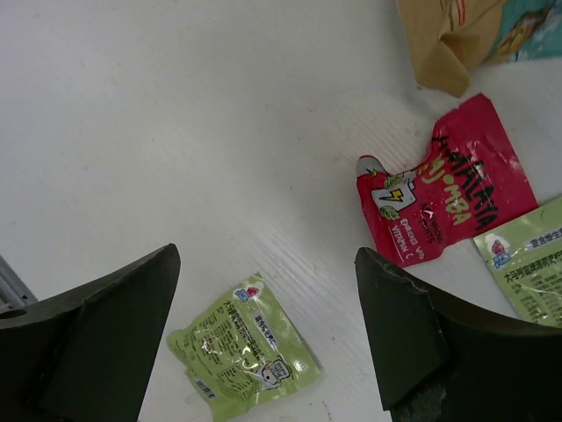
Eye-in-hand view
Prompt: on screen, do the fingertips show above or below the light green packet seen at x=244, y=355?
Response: above

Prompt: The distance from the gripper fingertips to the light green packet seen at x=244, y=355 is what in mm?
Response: 144 mm

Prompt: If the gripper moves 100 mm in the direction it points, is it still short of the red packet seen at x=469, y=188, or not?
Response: no

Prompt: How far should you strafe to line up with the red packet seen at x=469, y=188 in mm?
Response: right by 124 mm

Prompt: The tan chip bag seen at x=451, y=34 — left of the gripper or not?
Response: no

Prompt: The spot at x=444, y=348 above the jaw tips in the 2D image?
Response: no

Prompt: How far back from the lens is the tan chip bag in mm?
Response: 147 mm

